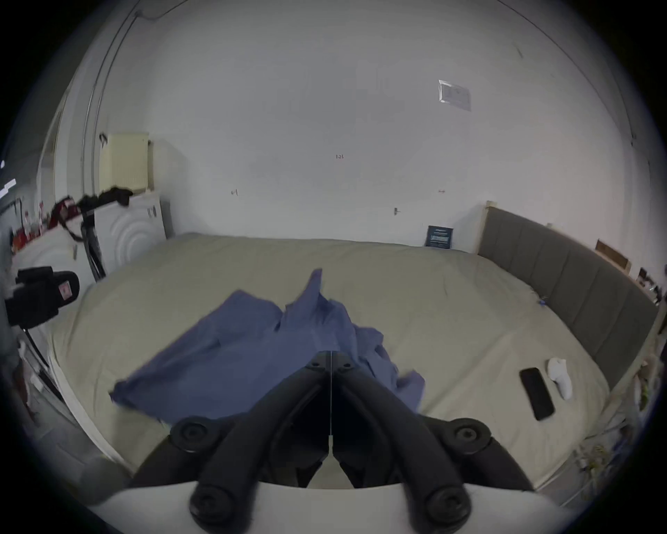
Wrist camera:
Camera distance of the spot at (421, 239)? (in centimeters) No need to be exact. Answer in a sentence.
In camera coordinates, the spot at (421, 239) has a depth of 113 centimetres.
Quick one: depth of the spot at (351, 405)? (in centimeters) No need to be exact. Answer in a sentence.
The camera is separated from the spot at (351, 405) by 7 centimetres.
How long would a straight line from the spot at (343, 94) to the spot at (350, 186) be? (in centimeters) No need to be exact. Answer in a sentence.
The distance from the spot at (343, 94) to the spot at (350, 186) is 55 centimetres.
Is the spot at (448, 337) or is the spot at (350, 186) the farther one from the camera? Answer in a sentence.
Of the pair the spot at (448, 337) and the spot at (350, 186), the one farther out is the spot at (350, 186).
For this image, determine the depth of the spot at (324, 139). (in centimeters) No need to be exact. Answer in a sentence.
The spot at (324, 139) sits 93 centimetres from the camera.
